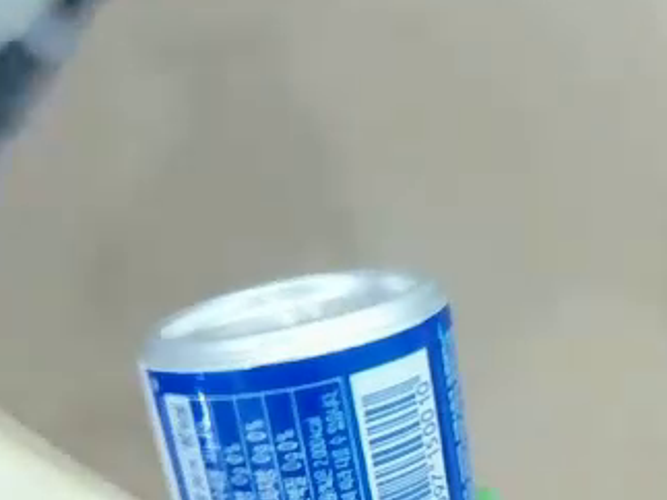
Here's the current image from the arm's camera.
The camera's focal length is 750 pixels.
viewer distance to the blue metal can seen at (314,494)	10.0 centimetres
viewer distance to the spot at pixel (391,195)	48.5 centimetres
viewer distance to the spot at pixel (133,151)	45.4 centimetres
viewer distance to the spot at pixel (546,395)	50.3 centimetres
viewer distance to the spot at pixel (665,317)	48.9 centimetres
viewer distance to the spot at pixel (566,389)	50.1 centimetres
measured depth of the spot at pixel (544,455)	50.7 centimetres
